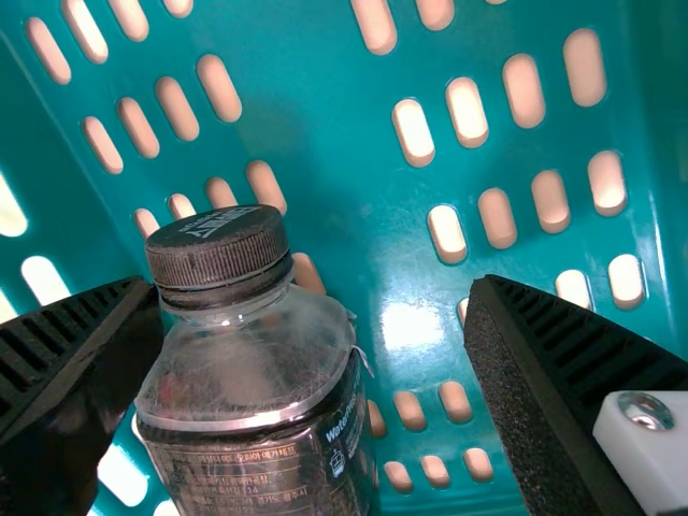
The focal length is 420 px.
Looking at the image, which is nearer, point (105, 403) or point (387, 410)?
point (105, 403)

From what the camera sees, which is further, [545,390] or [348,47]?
[348,47]

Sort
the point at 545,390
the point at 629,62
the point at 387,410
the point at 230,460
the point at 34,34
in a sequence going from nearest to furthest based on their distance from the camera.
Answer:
1. the point at 545,390
2. the point at 230,460
3. the point at 629,62
4. the point at 34,34
5. the point at 387,410

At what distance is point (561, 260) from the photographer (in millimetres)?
148

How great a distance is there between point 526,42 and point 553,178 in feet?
0.143

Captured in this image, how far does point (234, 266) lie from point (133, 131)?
83 mm

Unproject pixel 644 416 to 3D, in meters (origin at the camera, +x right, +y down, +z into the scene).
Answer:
(0.044, 0.024, 0.061)

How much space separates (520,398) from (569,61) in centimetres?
10.2

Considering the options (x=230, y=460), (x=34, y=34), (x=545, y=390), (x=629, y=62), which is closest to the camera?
(x=545, y=390)

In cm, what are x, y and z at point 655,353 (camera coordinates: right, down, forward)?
(5.8, 1.9, 7.7)

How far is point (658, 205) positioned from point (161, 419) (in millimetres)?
163

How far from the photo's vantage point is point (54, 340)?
8.5cm

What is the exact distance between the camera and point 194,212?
0.161 m

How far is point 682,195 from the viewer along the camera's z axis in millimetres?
126

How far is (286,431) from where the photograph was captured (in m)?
0.101

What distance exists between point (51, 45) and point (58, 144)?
3.4 centimetres

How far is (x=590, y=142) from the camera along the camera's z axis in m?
0.133

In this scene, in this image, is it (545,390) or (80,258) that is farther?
(80,258)

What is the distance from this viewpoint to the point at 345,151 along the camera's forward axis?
0.475 feet

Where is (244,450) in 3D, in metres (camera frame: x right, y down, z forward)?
(-0.024, 0.048, 0.100)

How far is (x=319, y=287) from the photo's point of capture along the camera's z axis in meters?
0.166

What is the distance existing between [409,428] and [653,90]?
0.154m

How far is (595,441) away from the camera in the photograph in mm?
64
